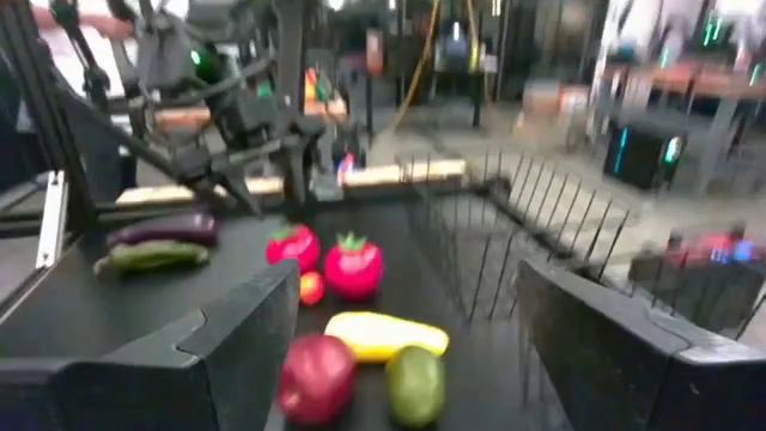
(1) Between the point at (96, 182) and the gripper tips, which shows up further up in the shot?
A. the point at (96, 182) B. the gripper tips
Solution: A
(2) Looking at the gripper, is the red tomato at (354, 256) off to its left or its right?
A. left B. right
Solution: A
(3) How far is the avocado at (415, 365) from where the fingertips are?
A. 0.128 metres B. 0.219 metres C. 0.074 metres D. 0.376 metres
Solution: B
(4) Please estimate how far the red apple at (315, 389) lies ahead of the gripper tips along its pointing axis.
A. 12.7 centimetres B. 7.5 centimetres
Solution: A
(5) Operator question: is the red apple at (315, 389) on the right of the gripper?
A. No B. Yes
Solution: A
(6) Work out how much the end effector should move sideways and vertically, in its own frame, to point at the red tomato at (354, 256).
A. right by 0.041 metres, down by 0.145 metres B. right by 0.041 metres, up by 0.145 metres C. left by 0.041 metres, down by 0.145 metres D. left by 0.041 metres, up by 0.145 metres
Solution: C
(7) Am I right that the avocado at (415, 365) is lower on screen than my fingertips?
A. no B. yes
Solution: B
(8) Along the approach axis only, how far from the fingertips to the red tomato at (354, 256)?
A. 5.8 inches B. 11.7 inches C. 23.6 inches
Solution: B
